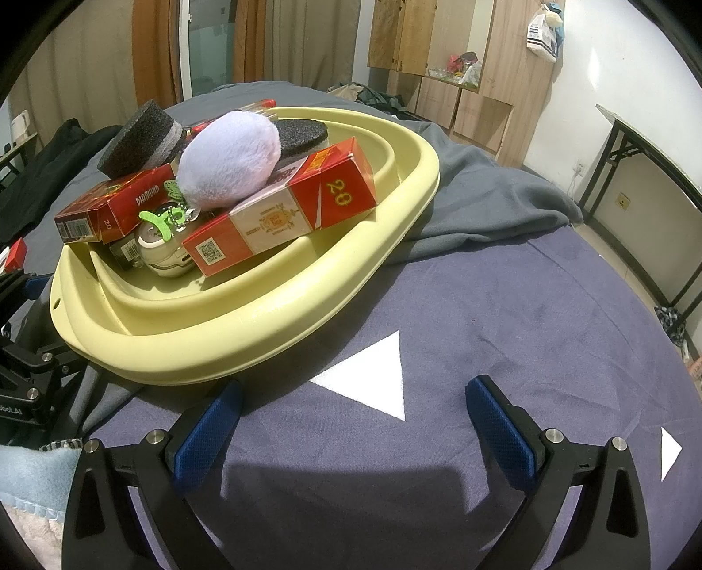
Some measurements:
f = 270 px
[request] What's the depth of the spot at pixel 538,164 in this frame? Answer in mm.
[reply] about 1478 millimetres
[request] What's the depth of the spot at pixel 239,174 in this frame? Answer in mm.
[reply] about 105 millimetres
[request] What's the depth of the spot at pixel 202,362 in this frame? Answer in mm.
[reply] about 76 millimetres
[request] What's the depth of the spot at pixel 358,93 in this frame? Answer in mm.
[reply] about 1582 millimetres
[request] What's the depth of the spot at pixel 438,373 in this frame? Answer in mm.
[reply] about 122 millimetres
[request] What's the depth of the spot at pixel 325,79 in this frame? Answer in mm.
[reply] about 1617 millimetres
